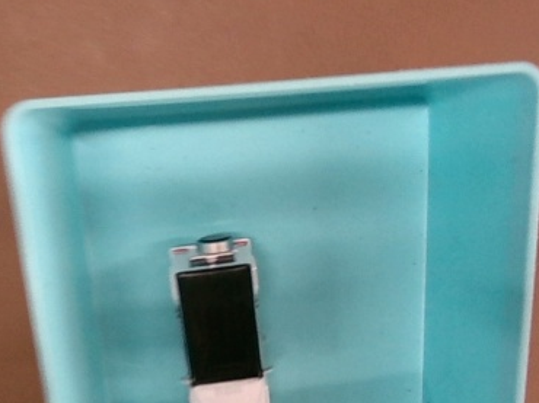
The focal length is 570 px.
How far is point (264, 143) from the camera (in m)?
0.347
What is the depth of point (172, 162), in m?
0.347
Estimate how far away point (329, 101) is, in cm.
33.6
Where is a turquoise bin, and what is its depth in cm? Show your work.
Location: (484, 284)
Opposite edges: (42, 361), (530, 324)
Apparent size = √((530 − 42)² + (361 − 324)²) = 489 px
True size ≈ 23.9 cm
Depth = focal length × true size / apparent size = 570 × 23.9 / 489 = 27.9 cm
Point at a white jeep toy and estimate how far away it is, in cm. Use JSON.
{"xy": [222, 328], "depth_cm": 33.8}
